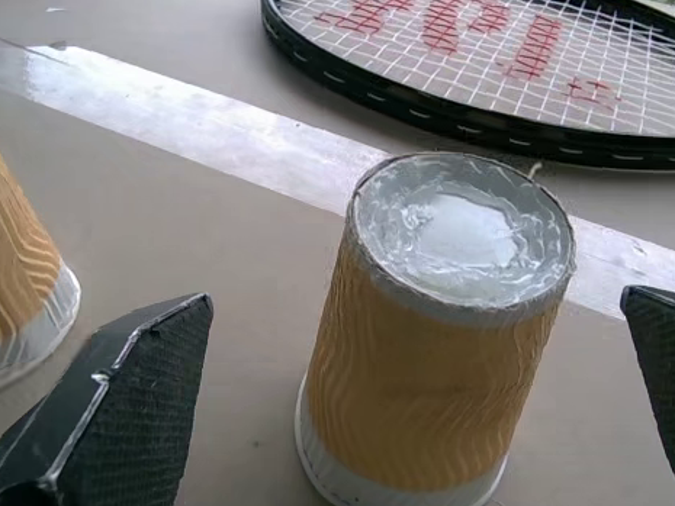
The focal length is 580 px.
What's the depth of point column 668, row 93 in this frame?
32.8 centimeters
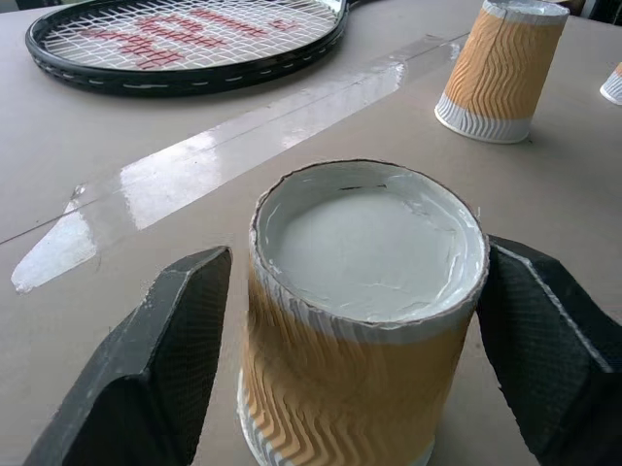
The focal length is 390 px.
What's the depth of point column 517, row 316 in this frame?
7.6 centimeters
